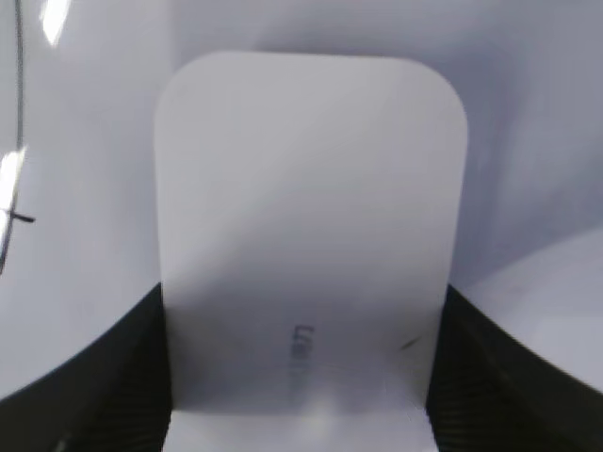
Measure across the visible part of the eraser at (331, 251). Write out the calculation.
Actual size: about 6.1 cm
Edges: (160, 251), (452, 251)
Apparent size = 452 - 160 = 292 px
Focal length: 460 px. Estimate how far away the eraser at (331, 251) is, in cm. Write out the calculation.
Distance = focal length * actual size / apparent size = 460 * 6.1 / 292 = 9.6 cm
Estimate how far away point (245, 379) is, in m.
0.105
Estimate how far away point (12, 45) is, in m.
0.120
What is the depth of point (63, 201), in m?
0.136
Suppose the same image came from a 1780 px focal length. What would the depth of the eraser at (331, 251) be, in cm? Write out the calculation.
Distance = focal length * actual size / apparent size = 1780 * 6.1 / 292 = 37.2 cm
